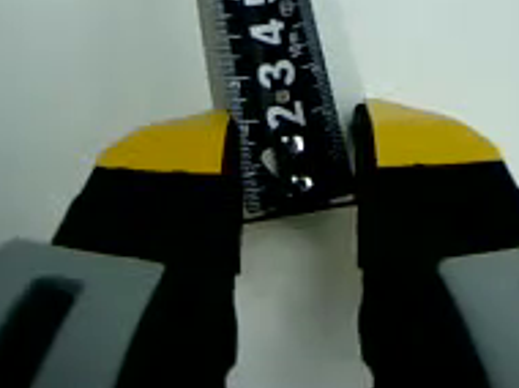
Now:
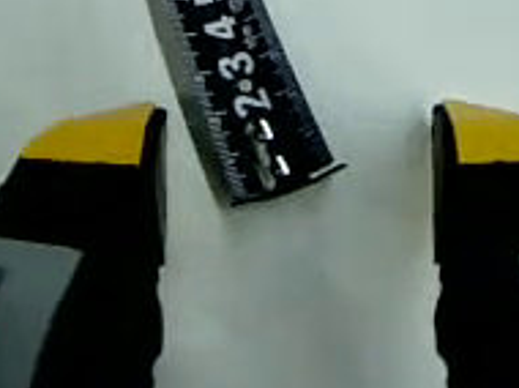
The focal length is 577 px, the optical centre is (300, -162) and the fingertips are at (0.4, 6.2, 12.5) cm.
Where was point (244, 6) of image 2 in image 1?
[294, 12]
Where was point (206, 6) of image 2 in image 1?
[255, 8]
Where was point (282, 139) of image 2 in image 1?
[311, 158]
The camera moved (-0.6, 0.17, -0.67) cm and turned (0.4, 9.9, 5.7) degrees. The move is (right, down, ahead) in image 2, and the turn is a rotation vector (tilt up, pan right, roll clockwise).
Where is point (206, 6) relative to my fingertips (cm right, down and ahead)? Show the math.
Match in image 1: (255, 8)
Lens distortion: too large to triangulate
Depth by eye ≈ 13.4 cm
Right of the camera ≈ -2.3 cm
Down from the camera ≈ 4.1 cm
Offset = (right, down, depth) - fingertips = (-2.3, 4.1, 13.4) - (0.4, 6.2, 12.5) = (-2.7, -2.1, 0.9) cm
Between the fingers? no
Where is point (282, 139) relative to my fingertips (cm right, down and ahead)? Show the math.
Match in image 1: (311, 158)
Lens distortion: too large to triangulate
Depth by eye ≈ 11.4 cm
Right of the camera ≈ -0.4 cm
Down from the camera ≈ 6.6 cm
Offset = (right, down, depth) - fingertips = (-0.4, 6.6, 11.4) - (0.4, 6.2, 12.5) = (-0.8, 0.4, -1.1) cm
Between the fingers? yes
